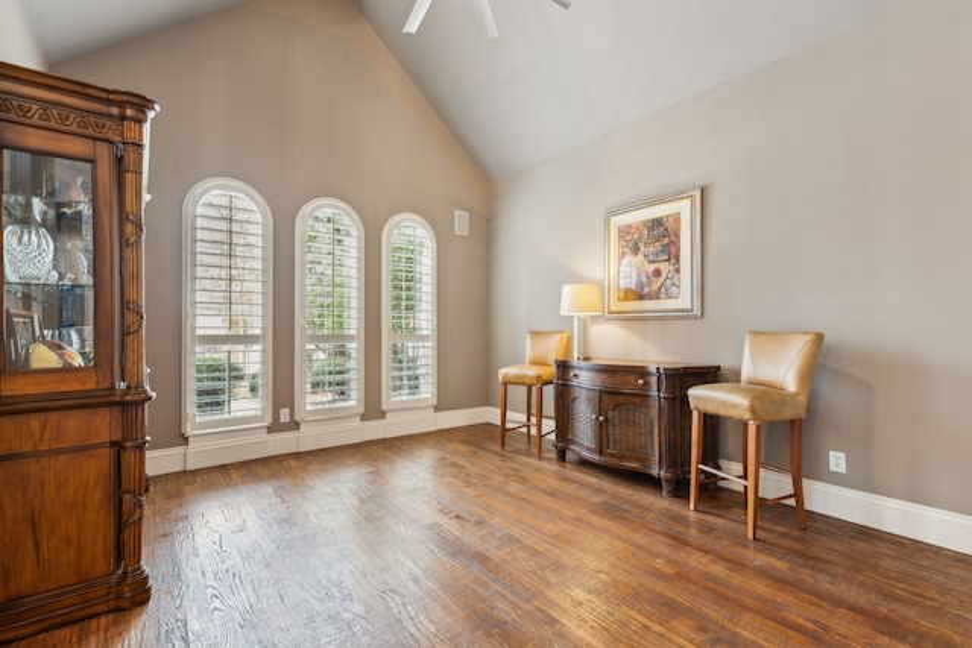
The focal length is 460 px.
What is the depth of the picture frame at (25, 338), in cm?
165.5
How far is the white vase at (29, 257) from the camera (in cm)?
168.2
